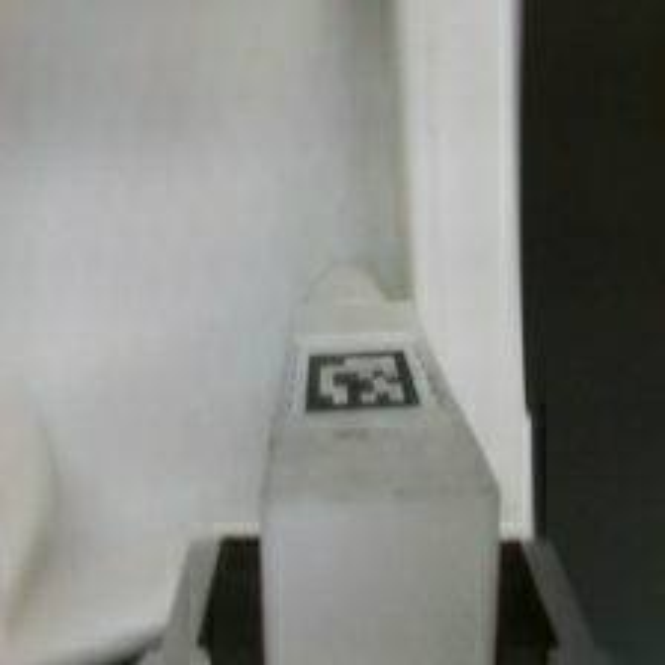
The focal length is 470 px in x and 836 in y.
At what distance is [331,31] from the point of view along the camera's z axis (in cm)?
13.6

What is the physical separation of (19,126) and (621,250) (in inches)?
7.28

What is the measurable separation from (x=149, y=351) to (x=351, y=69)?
8.1 centimetres

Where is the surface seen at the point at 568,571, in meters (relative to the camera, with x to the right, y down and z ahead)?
(0.082, 0.049, 0.167)

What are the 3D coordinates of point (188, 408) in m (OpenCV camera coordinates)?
(-0.049, 0.015, 0.154)

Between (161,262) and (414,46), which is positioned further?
(161,262)

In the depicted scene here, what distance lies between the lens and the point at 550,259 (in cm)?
14.8

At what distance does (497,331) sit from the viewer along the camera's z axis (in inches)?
4.88

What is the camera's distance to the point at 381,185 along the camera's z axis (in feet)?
0.471

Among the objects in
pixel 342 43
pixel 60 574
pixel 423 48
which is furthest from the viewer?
pixel 60 574

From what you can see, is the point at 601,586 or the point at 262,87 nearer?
the point at 262,87

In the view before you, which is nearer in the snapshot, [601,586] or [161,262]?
[161,262]

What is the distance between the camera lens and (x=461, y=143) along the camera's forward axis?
0.380ft

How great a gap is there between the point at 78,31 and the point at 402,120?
0.310ft

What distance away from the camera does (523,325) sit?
152 mm

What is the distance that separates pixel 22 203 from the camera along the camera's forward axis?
142mm

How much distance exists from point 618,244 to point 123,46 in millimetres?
154

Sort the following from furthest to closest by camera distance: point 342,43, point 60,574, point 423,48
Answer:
point 60,574, point 342,43, point 423,48

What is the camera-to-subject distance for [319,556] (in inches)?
2.31

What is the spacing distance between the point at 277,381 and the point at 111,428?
5.5cm

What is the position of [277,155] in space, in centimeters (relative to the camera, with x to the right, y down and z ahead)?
(-1.8, -2.9, 14.2)

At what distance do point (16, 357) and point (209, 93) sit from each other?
3.10 inches

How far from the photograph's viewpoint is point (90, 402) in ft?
0.502
